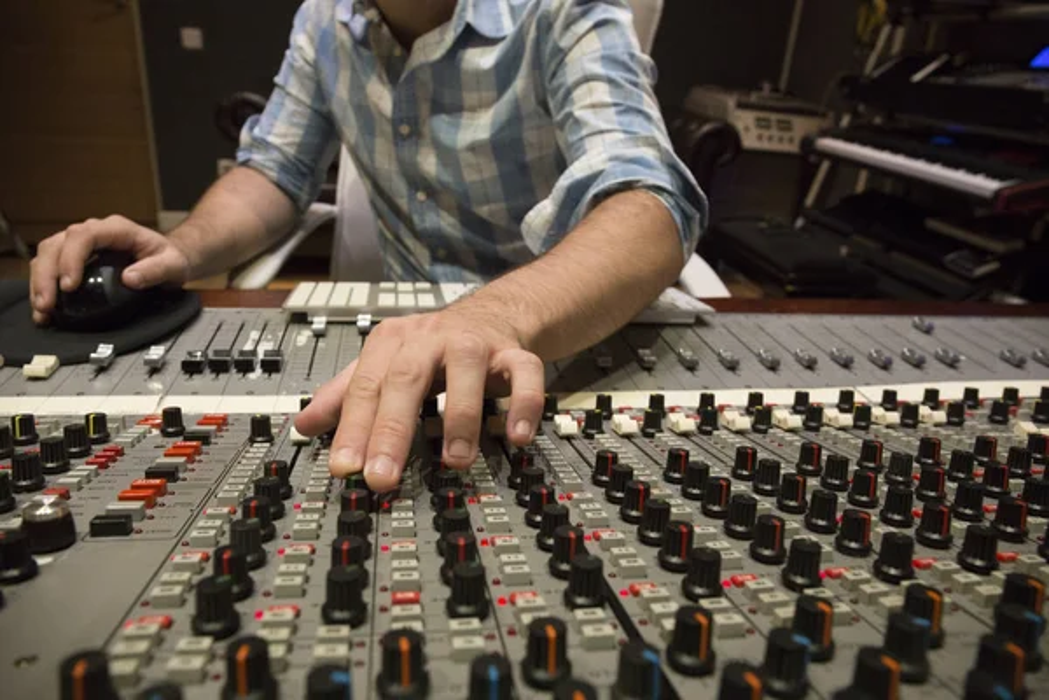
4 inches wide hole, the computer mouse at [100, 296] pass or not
Yes.
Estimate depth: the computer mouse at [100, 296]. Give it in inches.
Around 36.6 inches.
